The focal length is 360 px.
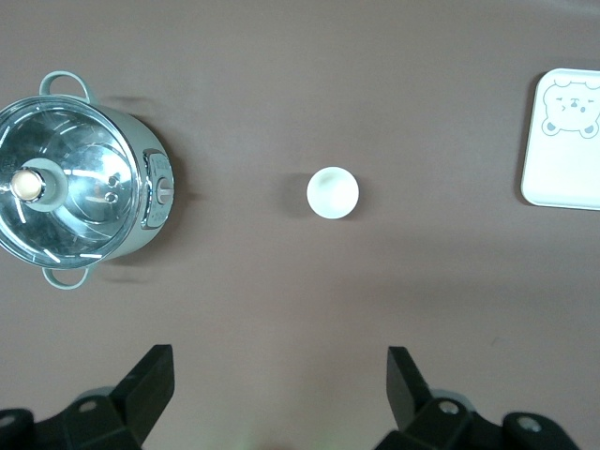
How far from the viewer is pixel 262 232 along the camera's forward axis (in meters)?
0.638

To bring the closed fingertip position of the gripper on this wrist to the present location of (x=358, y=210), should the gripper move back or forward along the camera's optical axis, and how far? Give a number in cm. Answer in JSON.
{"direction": "forward", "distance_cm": 46.4}

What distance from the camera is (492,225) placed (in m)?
0.624

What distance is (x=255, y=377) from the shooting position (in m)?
0.672

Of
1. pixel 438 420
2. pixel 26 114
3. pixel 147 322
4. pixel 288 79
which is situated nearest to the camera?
pixel 438 420

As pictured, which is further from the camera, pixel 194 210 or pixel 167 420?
pixel 167 420

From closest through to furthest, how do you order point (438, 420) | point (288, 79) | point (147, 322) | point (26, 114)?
1. point (438, 420)
2. point (26, 114)
3. point (288, 79)
4. point (147, 322)

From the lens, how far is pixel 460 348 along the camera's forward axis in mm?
653

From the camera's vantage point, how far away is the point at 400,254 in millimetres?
636

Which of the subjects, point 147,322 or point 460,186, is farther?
point 147,322

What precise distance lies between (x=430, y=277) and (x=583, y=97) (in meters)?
0.384

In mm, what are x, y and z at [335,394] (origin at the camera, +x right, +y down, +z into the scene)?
(60, 306, 671)

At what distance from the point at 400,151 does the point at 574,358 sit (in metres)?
0.488

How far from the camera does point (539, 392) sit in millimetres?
658

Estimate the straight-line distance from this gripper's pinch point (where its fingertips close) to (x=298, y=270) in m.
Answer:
0.481

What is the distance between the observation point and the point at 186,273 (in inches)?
25.67

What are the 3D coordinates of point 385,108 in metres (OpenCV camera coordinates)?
(0.138, -0.202, 0.606)

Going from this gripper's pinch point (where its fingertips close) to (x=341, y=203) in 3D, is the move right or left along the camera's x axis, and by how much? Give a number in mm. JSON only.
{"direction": "right", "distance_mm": 68}

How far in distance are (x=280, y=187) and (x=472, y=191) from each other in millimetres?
327

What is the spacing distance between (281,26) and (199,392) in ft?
2.184

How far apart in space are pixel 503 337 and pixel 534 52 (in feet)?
1.592

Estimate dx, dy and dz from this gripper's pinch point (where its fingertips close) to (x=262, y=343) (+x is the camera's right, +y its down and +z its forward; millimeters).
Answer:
(-63, 147, 500)

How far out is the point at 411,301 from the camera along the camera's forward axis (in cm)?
64.5

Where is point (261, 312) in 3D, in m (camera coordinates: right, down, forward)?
(-0.076, 0.151, 0.657)

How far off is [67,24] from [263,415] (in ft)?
2.527

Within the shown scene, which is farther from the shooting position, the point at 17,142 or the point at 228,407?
the point at 228,407

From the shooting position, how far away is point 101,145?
57.8 cm
